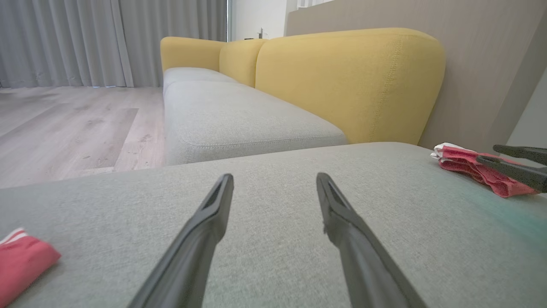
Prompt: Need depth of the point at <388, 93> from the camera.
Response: The depth is 65.5cm.

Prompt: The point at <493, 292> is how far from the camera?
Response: 17.0cm.

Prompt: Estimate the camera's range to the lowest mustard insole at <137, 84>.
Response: The camera can't see the lowest mustard insole from here.

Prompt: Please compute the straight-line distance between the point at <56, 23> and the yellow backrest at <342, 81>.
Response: Somewhere around 351.7cm.

